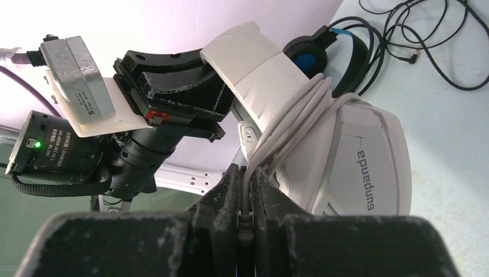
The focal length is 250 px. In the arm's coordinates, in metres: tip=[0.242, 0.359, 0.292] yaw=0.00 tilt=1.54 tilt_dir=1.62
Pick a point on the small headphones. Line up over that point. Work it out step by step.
Small headphones: pixel (304, 49)
Where the gripper would land: (477, 232)
Offset right in the image: about -0.092 m
Offset up in the image: about 0.379 m
Image right, in the arm's axes = (cos(yaw), sin(yaw)) = (cos(0.00), sin(0.00)) = (1.000, 0.000)
Image up, in the arm's axes = (-sin(yaw), cos(yaw)) = (0.000, 1.000)
Move = offset right * image right + offset up * image up = -0.092 * (1.000, 0.000) + 0.379 * (0.000, 1.000) = (-0.092, 0.379) m
New position = tip + move = (0.242, 0.359) + (-0.092, 0.379) = (0.150, 0.738) m
Length of the move = sqrt((-0.092)^2 + 0.379^2) = 0.390 m
Lined up to begin with (within 0.02 m)? 0.390 >= 0.02, so no
